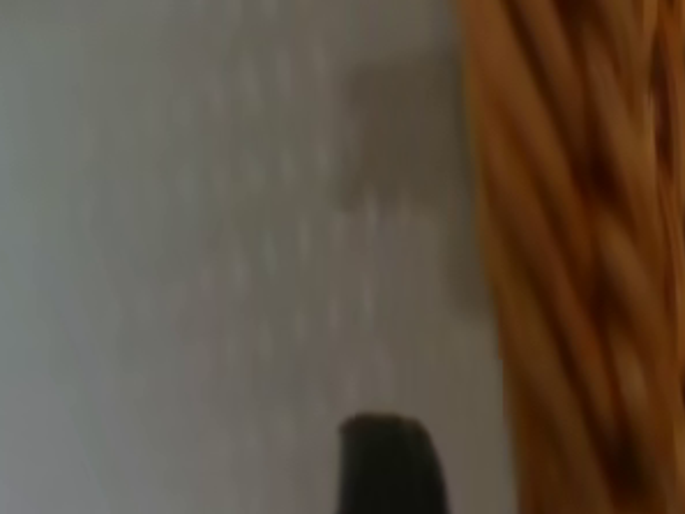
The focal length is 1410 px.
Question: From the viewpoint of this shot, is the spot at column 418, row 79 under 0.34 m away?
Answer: Yes

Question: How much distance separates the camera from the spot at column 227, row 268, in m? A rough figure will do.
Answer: 0.23 m

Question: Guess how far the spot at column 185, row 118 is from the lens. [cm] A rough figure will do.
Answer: 22 cm

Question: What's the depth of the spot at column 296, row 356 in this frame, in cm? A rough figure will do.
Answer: 23 cm

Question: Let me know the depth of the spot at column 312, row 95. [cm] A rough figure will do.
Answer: 23 cm

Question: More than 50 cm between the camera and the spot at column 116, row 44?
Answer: No

